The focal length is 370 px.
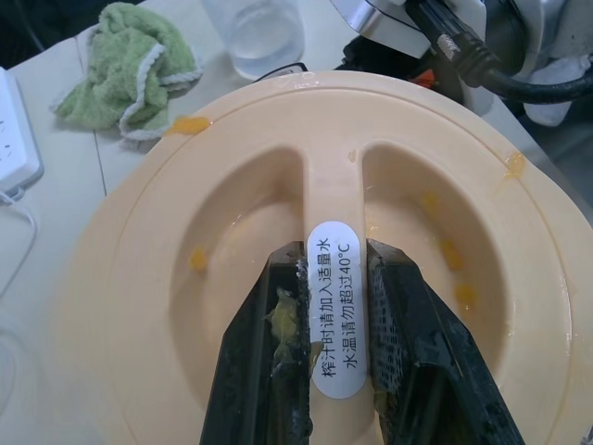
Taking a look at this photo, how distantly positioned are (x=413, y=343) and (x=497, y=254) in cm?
5.9

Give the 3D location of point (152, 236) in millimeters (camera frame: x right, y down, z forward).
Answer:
(-44, 4, 112)

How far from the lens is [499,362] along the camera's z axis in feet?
0.305

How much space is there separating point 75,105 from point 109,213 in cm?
34.6

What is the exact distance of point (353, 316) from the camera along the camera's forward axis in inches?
3.56

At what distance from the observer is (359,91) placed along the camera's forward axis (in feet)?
0.417

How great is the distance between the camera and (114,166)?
375 mm

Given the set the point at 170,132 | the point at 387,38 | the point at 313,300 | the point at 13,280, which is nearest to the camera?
the point at 313,300

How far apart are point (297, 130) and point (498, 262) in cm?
7.4

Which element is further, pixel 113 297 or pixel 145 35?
pixel 145 35

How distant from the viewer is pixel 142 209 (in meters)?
0.115

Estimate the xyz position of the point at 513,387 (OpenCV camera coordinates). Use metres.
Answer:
(0.055, 0.041, 0.090)

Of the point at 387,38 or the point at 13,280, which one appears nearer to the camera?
the point at 387,38

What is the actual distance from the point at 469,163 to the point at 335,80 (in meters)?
0.054

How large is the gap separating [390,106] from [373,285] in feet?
0.220

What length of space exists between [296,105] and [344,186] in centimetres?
3.7

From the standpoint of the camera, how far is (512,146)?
0.118 meters

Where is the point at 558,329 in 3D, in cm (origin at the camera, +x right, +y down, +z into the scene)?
(7.0, 2.8, 9.5)

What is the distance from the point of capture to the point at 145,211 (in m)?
0.115

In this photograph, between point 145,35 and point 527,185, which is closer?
point 527,185

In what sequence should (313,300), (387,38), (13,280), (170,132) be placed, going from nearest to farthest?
(313,300) < (170,132) < (387,38) < (13,280)

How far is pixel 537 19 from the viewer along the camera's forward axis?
0.533ft

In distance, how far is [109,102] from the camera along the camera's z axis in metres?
0.367
